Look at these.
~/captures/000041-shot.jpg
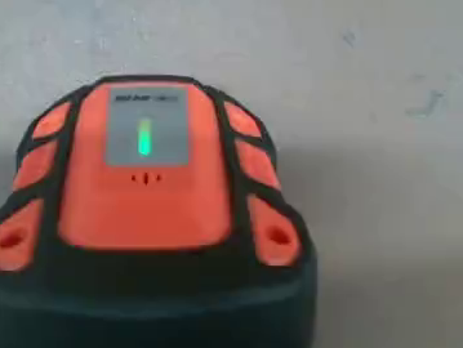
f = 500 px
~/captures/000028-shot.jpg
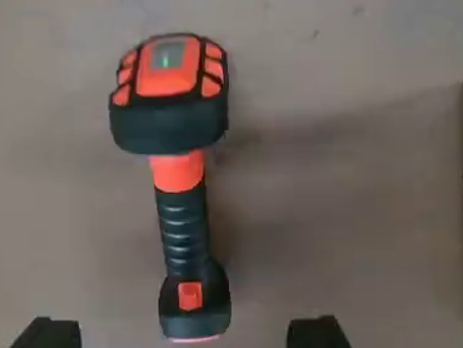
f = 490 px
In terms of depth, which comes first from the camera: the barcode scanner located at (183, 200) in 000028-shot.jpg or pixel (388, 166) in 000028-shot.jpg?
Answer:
Comparing the barcode scanner located at (183, 200) in 000028-shot.jpg and pixel (388, 166) in 000028-shot.jpg, the smaller distance from the camera belongs to the barcode scanner located at (183, 200) in 000028-shot.jpg.
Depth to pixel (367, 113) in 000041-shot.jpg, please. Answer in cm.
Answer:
Pixel (367, 113) in 000041-shot.jpg sits 18.0 cm from the camera.
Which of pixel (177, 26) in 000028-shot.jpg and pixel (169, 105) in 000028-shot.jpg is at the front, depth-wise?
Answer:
Measured from the camera, the closer of pixel (177, 26) in 000028-shot.jpg and pixel (169, 105) in 000028-shot.jpg is pixel (169, 105) in 000028-shot.jpg.
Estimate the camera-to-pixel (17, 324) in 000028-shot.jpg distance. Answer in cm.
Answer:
From the lens, pixel (17, 324) in 000028-shot.jpg is about 38.5 cm away.
